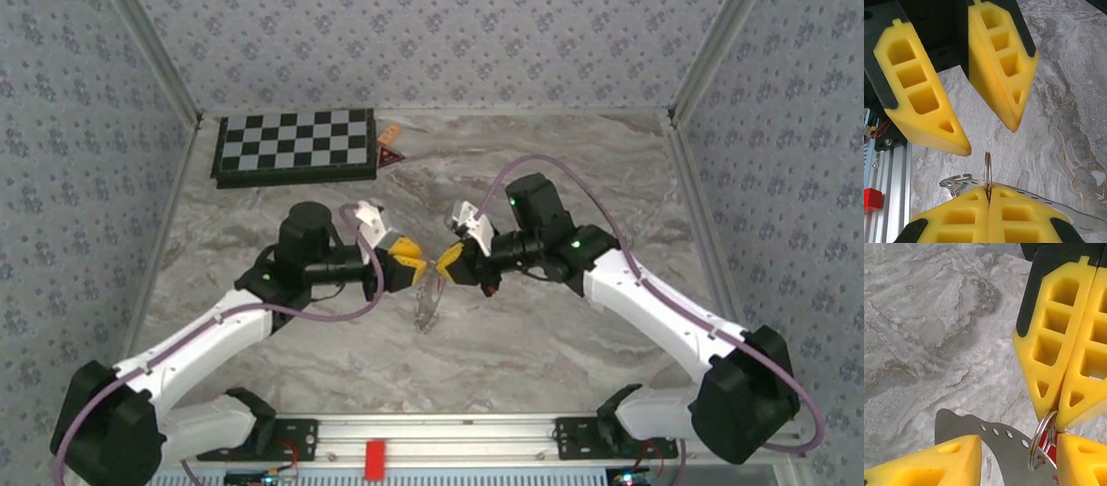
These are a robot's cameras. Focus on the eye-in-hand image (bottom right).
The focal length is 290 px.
<question>I need the distance between the fingertips and the red key at (1050, 443). Report lengths in millimeters.</question>
<answer>The distance separating the red key at (1050, 443) from the fingertips is 26 millimeters.</answer>
